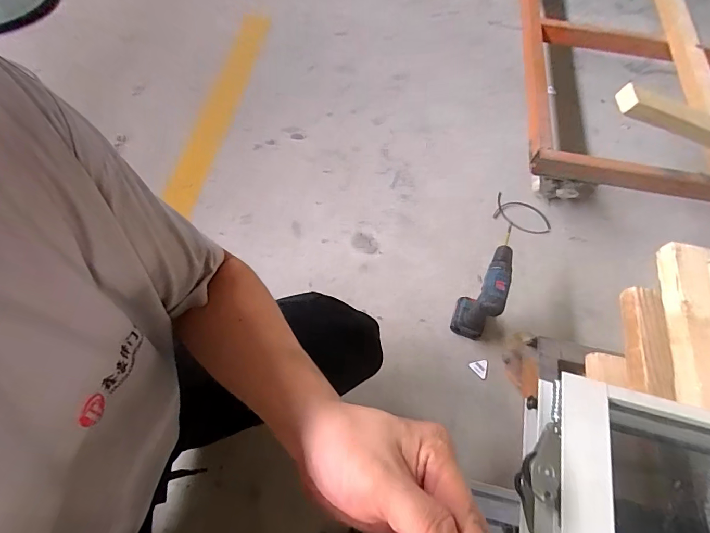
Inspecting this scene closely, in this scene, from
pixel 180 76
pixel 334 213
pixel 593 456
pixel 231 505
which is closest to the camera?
pixel 593 456

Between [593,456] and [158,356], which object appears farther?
[158,356]

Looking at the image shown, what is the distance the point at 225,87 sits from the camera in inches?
55.91

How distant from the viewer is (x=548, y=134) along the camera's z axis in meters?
0.970

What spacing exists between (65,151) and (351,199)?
2.831 feet

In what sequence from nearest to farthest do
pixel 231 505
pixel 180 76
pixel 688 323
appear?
pixel 688 323
pixel 231 505
pixel 180 76

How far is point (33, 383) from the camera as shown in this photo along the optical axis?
0.699 feet

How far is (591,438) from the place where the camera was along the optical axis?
266mm

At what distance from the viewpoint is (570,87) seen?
131.2cm

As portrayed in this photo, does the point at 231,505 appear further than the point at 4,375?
Yes

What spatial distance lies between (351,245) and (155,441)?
70.2 cm

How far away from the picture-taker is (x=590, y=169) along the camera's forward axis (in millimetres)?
943

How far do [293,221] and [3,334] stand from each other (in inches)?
33.07

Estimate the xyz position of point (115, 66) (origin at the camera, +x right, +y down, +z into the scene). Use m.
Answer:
(-0.981, -0.819, 1.527)

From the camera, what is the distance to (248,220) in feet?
3.343

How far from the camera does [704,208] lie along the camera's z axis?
3.145ft

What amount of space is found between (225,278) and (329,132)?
0.940m

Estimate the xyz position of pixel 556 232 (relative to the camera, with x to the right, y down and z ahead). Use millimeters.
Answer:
(565, -94, 1046)

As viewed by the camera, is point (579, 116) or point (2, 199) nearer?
point (2, 199)

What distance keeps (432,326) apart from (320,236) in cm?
37.5

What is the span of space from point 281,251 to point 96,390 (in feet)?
2.388

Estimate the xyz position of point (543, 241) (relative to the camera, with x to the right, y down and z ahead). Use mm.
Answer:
(527, -69, 1041)

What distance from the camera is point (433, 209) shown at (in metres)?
1.056
